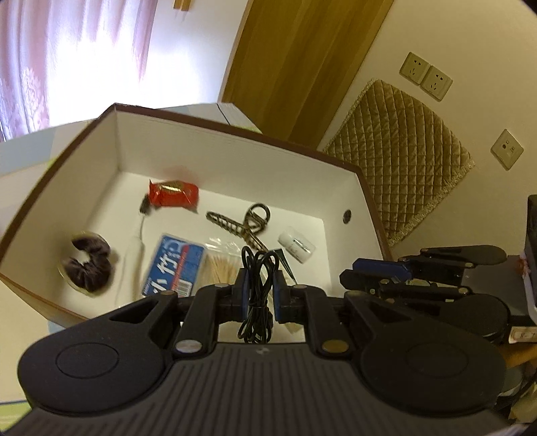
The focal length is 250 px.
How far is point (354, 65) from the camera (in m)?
0.708
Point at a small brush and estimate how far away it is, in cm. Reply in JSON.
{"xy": [127, 289], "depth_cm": 22.5}
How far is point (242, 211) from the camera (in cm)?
35.8
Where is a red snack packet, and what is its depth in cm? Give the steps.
Pixel: (176, 193)
Opposite edges: (172, 206), (175, 180)
Apparent size = sqrt((175 - 172)**2 + (206 - 180)**2) = 26 px
Real size ~ 3.4 cm
Depth = focal length * real size / apparent size = 250 * 3.4 / 26 = 32.7 cm
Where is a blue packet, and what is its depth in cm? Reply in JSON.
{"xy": [176, 264], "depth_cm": 24.4}
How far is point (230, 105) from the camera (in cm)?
56.7
